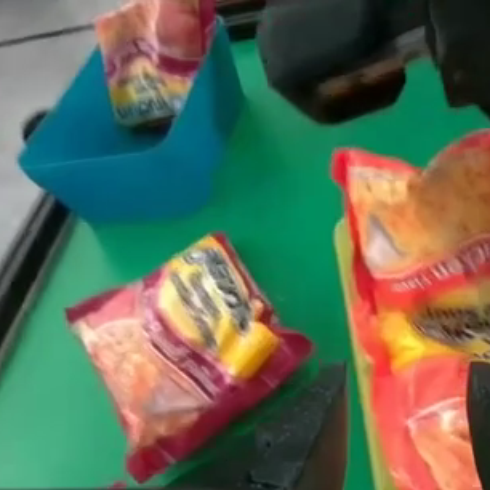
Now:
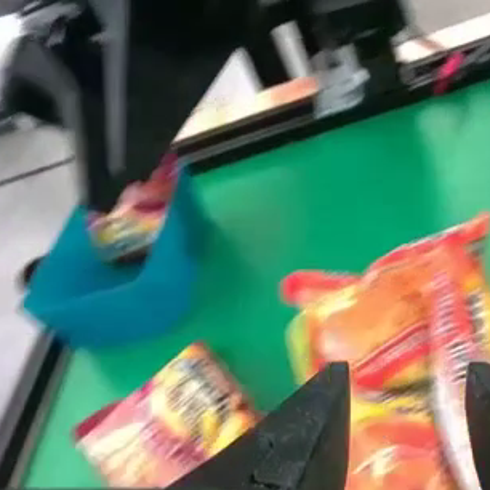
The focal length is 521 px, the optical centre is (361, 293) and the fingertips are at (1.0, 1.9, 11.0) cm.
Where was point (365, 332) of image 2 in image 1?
[421, 233]
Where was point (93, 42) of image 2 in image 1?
out of view
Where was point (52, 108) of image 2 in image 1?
out of view
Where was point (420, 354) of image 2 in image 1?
[488, 273]
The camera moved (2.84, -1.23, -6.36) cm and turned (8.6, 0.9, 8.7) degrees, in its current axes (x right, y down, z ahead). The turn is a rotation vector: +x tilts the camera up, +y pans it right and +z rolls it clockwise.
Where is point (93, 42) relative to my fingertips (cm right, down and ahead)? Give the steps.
Same point in image 1: out of view, so can't triangulate
Depth ≈ 21.8 cm
Right of the camera ≈ -11.4 cm
Down from the camera ≈ -10.6 cm
From the fingertips = (right, down, depth) - fingertips = (-11.4, -10.6, 21.8) - (1.0, 1.9, 11.0) = (-12.4, -12.5, 10.8) cm
Would closing now pinch that exact spot? no
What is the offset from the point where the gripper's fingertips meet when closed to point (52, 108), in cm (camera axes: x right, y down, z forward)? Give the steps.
Same point in image 1: out of view, so can't triangulate
Depth ≈ 25.1 cm
Right of the camera ≈ -15.1 cm
Down from the camera ≈ -9.0 cm
From the fingertips = (right, down, depth) - fingertips = (-15.1, -9.0, 25.1) - (1.0, 1.9, 11.0) = (-16.1, -10.9, 14.1) cm
Would closing now pinch that exact spot? no
